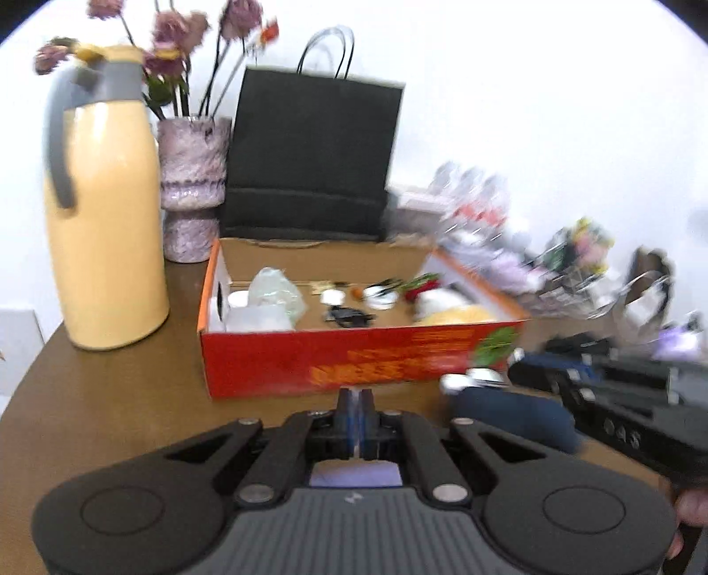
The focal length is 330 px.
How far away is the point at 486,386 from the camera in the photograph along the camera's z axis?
28.3 centimetres

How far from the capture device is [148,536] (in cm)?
4.1

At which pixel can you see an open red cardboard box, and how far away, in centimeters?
(354, 358), 27.3 centimeters

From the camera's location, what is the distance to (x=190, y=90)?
35.5 cm

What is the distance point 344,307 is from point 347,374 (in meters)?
0.16

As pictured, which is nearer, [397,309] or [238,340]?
[238,340]

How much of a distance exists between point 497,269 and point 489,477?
57.2 cm

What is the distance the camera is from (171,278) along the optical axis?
1.399ft

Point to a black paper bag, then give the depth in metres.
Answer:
(309, 155), 0.446 metres

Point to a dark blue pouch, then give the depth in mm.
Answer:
(509, 415), 252 mm

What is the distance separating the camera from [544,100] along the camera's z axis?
1.786 feet

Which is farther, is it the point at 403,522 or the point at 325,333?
the point at 325,333

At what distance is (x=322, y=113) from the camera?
41.6cm

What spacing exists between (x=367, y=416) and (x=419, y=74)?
63.5 cm

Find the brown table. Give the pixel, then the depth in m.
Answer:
(110, 398), 0.224 m

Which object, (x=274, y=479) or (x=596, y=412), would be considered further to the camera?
(x=596, y=412)

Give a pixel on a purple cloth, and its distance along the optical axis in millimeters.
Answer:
[354,477], 197 millimeters

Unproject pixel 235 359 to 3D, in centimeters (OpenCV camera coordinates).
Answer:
(-9.1, 3.0, 23.7)

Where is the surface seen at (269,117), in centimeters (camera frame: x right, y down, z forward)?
(-12.5, -29.6, 40.4)

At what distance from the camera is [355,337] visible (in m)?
0.26

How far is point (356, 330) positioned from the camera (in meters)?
0.26

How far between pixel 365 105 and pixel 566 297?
1.850 feet

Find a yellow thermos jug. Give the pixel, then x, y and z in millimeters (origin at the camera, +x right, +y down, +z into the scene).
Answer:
[106,230], at (-225, -81, 226)
